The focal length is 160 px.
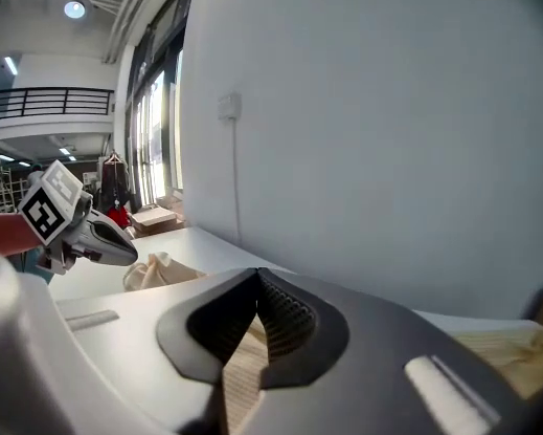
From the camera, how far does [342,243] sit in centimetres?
39.2

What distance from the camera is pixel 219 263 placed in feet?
1.48

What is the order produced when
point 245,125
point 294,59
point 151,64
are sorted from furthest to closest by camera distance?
point 151,64, point 245,125, point 294,59

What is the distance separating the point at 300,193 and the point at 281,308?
36.0 centimetres

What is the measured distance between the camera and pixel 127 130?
226.0 cm

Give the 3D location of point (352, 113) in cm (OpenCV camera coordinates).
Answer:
(19.1, -23.1, 29.5)

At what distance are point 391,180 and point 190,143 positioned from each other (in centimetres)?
77.1

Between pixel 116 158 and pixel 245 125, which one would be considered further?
pixel 116 158

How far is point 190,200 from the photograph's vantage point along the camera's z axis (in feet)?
2.37

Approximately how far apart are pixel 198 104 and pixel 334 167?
2.102 ft

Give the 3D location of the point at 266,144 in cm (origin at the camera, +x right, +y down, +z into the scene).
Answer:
(-1.4, -21.9, 43.8)

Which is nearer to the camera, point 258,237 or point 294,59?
point 294,59

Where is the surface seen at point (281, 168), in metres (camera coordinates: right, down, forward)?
(0.031, -0.139, 0.434)

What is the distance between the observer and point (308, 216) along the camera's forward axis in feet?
1.40

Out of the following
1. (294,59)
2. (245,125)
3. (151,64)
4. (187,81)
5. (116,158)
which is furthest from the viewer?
(116,158)

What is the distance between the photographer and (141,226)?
61.4 cm

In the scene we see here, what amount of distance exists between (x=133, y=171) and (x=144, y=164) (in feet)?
2.54

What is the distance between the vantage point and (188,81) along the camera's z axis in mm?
544

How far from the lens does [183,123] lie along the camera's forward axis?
0.62 metres

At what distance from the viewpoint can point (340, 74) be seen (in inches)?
10.78

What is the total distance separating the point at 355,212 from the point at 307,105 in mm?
296

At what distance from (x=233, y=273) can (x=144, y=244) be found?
64.4 cm

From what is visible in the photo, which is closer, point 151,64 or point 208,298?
point 208,298
